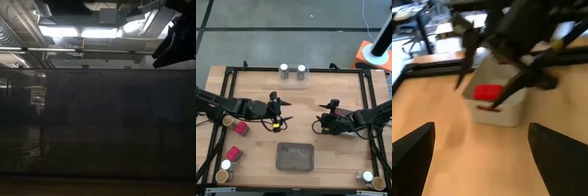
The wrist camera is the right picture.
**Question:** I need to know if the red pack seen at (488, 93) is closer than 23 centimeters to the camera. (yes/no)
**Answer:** no

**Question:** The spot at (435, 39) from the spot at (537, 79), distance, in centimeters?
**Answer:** 285.5 centimeters or so.

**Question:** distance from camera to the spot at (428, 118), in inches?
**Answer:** About 18.8 inches from the camera.

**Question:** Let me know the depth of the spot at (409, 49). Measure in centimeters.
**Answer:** Depth: 284.8 centimeters.

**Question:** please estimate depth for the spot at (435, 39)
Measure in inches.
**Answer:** It's roughly 110.3 inches from the lens.

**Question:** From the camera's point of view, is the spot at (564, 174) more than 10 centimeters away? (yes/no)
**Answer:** no

